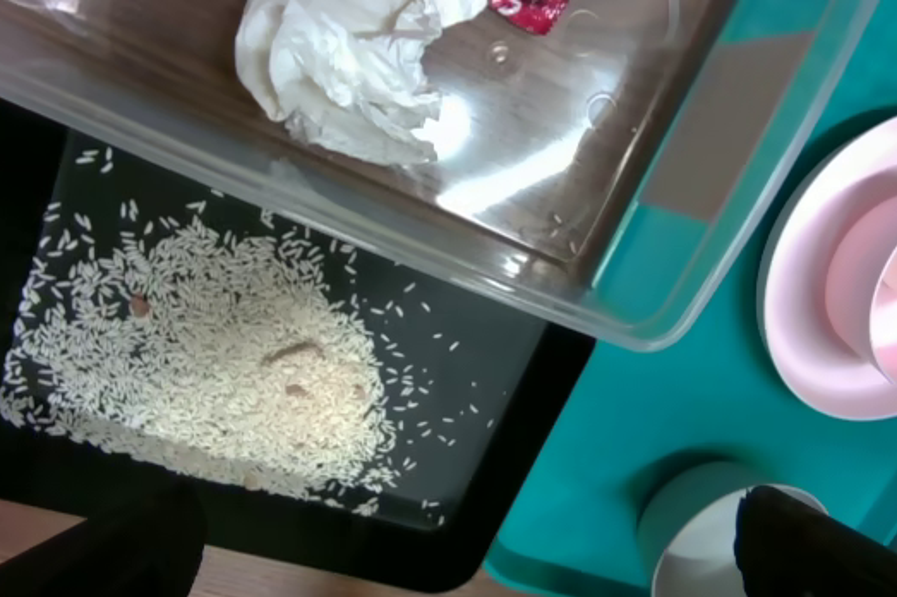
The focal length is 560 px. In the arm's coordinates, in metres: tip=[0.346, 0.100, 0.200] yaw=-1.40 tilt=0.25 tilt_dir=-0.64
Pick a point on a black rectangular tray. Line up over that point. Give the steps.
Black rectangular tray: pixel (12, 464)
Where the gripper would land: (400, 266)
Offset right in the picture ~ -0.197 m
Offset up in the picture ~ -0.095 m
Picture right, in the arm's axes = (cos(yaw), sin(yaw)) = (cos(-1.40), sin(-1.40)) = (0.170, -0.985)
Picture up, in the arm's axes = (-sin(yaw), cos(yaw)) = (0.985, 0.170)
Move = offset right * picture right + offset up * picture up = -0.197 * (0.170, -0.985) + (-0.095) * (0.985, 0.170) = (-0.127, 0.178) m
Target = tip + move = (0.346, 0.100) + (-0.127, 0.178) = (0.219, 0.278) m
Length of the move = sqrt((-0.127)**2 + 0.178**2) = 0.219 m
Lined up before moving (within 0.02 m)? 0.219 >= 0.02, so no
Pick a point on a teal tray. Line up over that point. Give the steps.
Teal tray: pixel (690, 404)
Where the gripper would land: (400, 266)
Offset right in the picture ~ 0.176 m
Offset up in the picture ~ -0.092 m
Picture right, in the arm's axes = (cos(yaw), sin(yaw)) = (cos(-1.40), sin(-1.40)) = (0.170, -0.985)
Picture up, in the arm's axes = (-sin(yaw), cos(yaw)) = (0.985, 0.170)
Move = offset right * picture right + offset up * picture up = 0.176 * (0.170, -0.985) + (-0.092) * (0.985, 0.170) = (-0.061, -0.189) m
Target = tip + move = (0.346, 0.100) + (-0.061, -0.189) = (0.285, -0.089) m
Length of the move = sqrt((-0.061)**2 + (-0.189)**2) = 0.199 m
Lined up before moving (within 0.02 m)? 0.199 >= 0.02, so no
